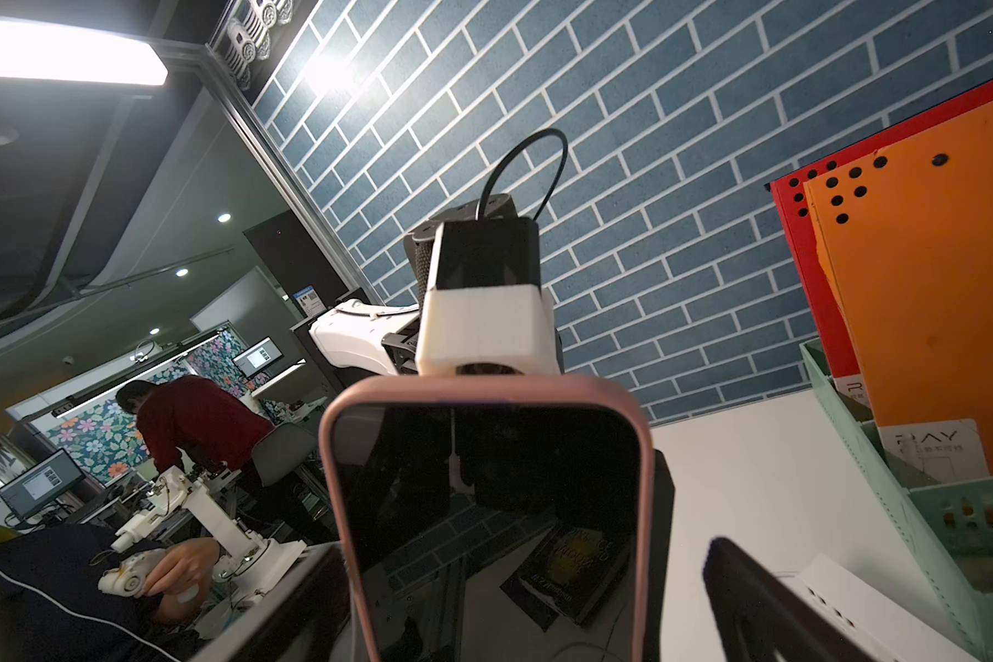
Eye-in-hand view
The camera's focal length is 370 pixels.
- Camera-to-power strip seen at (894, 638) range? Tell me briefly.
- It's roughly 26.4 centimeters from the lens.
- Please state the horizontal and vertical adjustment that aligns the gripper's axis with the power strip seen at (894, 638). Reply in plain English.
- 27.1 centimeters right and 20.7 centimeters down in the end effector's frame.
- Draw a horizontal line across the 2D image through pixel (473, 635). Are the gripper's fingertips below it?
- No.
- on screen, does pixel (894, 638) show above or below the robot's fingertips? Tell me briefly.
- Pixel (894, 638) appears below the robot's fingertips in the image.
